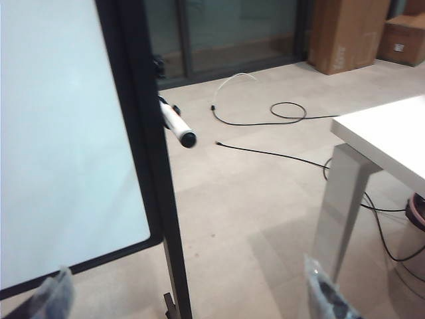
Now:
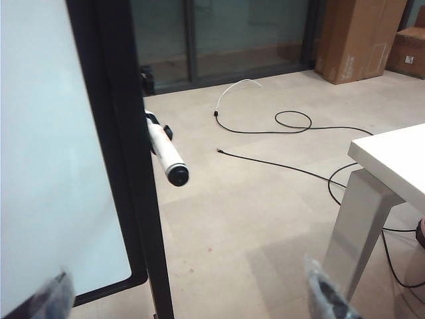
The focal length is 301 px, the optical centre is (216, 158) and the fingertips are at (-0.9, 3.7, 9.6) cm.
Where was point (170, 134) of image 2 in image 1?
[178, 111]
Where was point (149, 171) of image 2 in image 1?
[163, 142]
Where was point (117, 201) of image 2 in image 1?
[138, 169]
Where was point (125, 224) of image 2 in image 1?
[145, 190]
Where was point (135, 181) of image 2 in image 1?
[152, 151]
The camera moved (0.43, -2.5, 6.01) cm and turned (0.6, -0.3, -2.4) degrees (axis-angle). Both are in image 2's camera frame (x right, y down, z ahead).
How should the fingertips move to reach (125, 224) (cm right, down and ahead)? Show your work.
Match in image 1: (145, 190)
Lens distortion: small
Corrected for the turn = (145, 190) rotated by (-0.6, 0.3, 2.4) degrees = (145, 190)
Shift in y = 190 - 224 = -34 px
Pixels from centre = 190 - 158 = 32 px
Depth = (focal length × move down - pixels from centre × move ahead) / shift = (301 × (-2.5) - 32 × 6.01) / (-34) = (-752.5 - 192.32) / (-34) = -944.82 / (-34) = 27.8 cm
Right of the camera = (x - centre x) × depth / focal length = (125 - 216) × 27.8 / 301 = -8.4 cm
Down from the camera = (y - centre y) × depth / focal length = (224 - 158) × 27.8 / 301 = 6.1 cm
From the fingertips = (right, down, depth) - fingertips = (-8.4, 6.1, 27.8) - (-0.9, 3.7, 9.6) = (-7.5, 2.4, 18.2) cm
If I closed now, would that point be between the fingertips? no
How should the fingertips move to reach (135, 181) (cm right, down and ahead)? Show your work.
Match in image 1: (152, 151)
Lens distortion: small
Corrected for the turn = (152, 151) rotated by (-0.6, 0.3, 2.4) degrees = (154, 152)
Shift in y = 152 - 181 = -29 px
Pixels from centre = 152 - 158 = -6 px
Depth = (focal length × move down - pixels from centre × move ahead) / shift = (301 × (-2.5) - (-6) × 6.01) / (-29) = (-752.5 - (-36.06)) / (-29) = -716.44 / (-29) = 24.7 cm
Right of the camera = (x - centre x) × depth / focal length = (135 - 216) × 24.7 / 301 = -6.6 cm
Down from the camera = (y - centre y) × depth / focal length = (181 - 158) × 24.7 / 301 = 1.9 cm
From the fingertips = (right, down, depth) - fingertips = (-6.6, 1.9, 24.7) - (-0.9, 3.7, 9.6) = (-5.7, -1.8, 15.1) cm
If I closed now, would that point be between the fingertips? no
